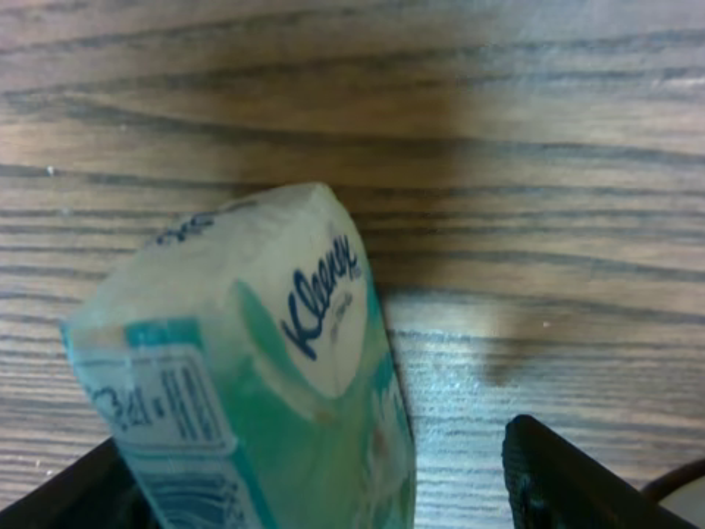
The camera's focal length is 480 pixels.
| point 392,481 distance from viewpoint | 98 millimeters |
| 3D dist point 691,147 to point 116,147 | 109 millimeters |
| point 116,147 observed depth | 94 millimeters |
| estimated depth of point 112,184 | 97 millimeters |
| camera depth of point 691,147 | 86 millimeters |
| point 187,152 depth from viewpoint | 93 millimeters |
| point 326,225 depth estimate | 84 millimeters |
